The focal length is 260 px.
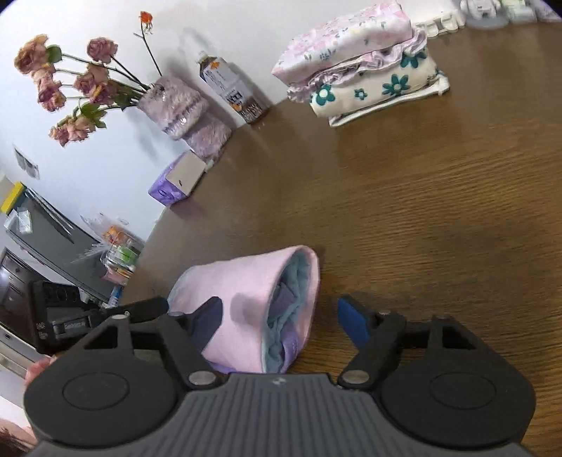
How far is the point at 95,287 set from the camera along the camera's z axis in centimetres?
215.5

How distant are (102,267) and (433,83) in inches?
110.56

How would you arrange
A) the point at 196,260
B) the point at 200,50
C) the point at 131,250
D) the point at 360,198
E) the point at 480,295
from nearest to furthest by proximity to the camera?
the point at 480,295 < the point at 360,198 < the point at 196,260 < the point at 200,50 < the point at 131,250

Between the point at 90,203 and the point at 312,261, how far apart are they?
191.0cm

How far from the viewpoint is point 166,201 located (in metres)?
0.602

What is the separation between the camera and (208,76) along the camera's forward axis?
1.499 ft

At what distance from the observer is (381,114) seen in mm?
254

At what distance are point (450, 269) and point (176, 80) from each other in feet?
2.093

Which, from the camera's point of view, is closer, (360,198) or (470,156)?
(470,156)

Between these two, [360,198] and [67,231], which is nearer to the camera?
[360,198]

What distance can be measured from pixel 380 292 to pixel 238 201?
254 mm

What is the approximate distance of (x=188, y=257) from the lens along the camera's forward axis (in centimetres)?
36.8

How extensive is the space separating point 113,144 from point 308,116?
893 mm

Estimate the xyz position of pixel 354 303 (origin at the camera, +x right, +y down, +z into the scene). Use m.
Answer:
(0.033, 0.029, 0.112)

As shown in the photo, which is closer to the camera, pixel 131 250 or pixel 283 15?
pixel 283 15

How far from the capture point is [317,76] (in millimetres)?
254

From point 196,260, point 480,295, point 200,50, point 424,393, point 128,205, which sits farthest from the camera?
point 128,205

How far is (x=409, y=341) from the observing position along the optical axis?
7.7cm

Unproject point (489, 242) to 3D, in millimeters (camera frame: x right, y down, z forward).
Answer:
(120, 3, 116)

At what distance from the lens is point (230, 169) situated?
1.520 feet

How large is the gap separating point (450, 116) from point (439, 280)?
0.158 meters

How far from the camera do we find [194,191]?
55.2cm

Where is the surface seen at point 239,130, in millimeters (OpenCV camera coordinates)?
(-100, -262, 602)
